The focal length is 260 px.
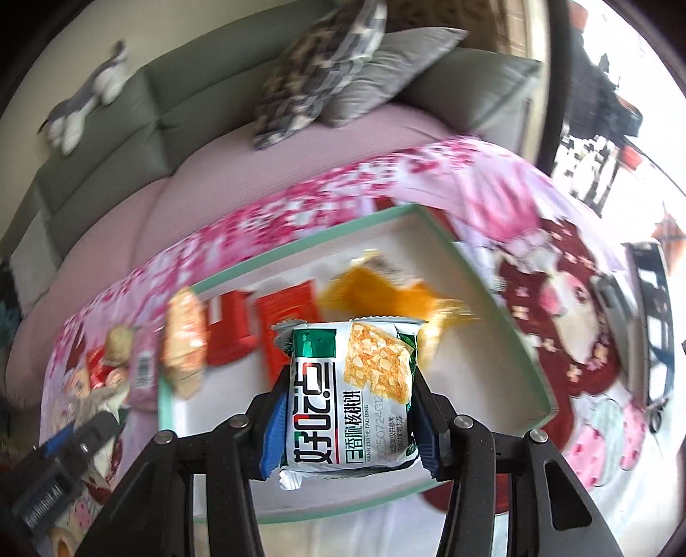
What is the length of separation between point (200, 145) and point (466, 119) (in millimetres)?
828

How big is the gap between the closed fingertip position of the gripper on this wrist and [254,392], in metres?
0.117

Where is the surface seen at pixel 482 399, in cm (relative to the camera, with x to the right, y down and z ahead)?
(9.9, 7.2, 16.6)

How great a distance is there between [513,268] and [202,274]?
0.359 m

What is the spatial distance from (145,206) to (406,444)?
889 millimetres

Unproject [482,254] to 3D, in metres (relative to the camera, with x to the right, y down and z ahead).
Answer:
(0.136, -0.049, 0.238)

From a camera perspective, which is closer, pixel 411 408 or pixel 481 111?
pixel 411 408

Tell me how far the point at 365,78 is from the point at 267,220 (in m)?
0.378

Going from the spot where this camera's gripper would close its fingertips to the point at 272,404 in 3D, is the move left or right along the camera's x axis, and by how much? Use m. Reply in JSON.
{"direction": "left", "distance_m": 0.027}

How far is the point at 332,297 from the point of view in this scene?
0.693 ft

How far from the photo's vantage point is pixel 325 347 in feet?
0.332

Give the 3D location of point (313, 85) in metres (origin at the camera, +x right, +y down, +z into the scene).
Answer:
(-0.065, -0.413, 0.371)

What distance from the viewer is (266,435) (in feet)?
0.232

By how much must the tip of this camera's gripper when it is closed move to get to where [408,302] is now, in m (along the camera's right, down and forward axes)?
(0.040, -0.036, 0.049)

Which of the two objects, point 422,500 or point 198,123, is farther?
point 198,123

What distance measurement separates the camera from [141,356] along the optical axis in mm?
211

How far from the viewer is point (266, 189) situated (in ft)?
1.282

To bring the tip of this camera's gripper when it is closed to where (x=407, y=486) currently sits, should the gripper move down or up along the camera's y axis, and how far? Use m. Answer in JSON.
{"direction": "down", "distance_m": 0.090}

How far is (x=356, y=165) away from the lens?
370mm

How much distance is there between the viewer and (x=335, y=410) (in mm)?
90

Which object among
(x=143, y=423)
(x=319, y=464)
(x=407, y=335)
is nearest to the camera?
(x=319, y=464)

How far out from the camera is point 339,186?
1.132 ft

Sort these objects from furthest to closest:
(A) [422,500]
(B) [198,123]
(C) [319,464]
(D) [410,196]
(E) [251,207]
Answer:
(B) [198,123], (E) [251,207], (D) [410,196], (A) [422,500], (C) [319,464]

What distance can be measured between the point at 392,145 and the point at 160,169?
0.857 m

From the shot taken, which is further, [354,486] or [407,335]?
[354,486]

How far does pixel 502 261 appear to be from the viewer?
0.228m

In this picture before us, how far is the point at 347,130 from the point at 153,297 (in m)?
0.447
